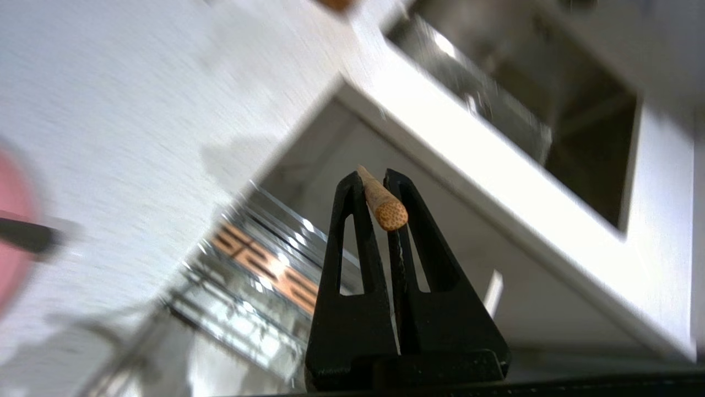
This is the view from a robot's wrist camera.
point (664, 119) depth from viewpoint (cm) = 74.7
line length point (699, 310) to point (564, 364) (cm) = 29.4
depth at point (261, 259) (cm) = 60.7
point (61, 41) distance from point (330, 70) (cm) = 26.4
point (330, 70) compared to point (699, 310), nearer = point (330, 70)
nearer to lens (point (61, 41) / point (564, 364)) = point (61, 41)
